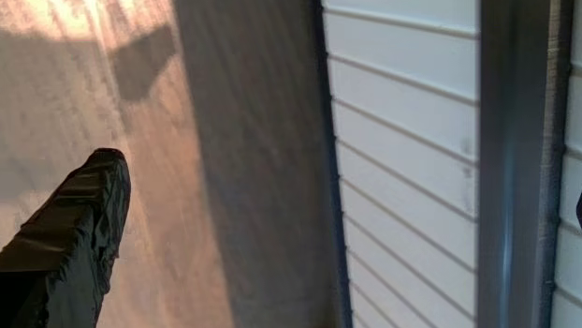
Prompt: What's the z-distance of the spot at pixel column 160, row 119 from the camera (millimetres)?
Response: 398 millimetres

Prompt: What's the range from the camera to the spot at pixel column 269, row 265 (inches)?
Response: 18.1 inches

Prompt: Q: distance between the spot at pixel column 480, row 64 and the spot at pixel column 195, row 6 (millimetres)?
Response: 258 millimetres

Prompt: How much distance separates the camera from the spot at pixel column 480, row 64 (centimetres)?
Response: 16.6 centimetres

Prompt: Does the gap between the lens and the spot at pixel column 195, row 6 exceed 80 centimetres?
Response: No

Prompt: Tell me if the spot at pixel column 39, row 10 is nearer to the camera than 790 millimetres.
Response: Yes

